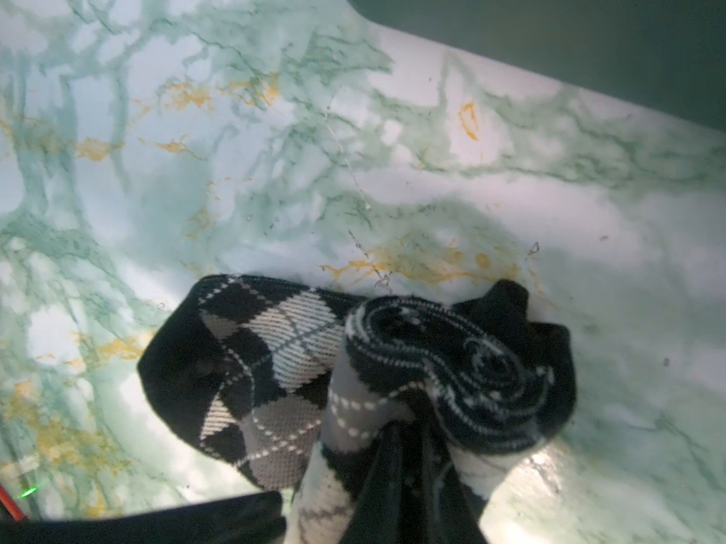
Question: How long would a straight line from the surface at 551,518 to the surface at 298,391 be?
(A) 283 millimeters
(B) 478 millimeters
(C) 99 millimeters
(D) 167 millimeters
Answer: C

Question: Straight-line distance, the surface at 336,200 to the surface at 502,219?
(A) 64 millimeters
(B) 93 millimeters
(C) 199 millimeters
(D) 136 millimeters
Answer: A

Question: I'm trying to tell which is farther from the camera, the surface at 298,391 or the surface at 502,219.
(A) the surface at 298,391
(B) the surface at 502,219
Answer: A

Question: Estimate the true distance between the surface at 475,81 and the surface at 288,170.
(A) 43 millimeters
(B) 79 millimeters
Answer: B

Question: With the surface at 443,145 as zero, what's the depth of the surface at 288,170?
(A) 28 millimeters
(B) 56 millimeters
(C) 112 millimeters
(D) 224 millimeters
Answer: A

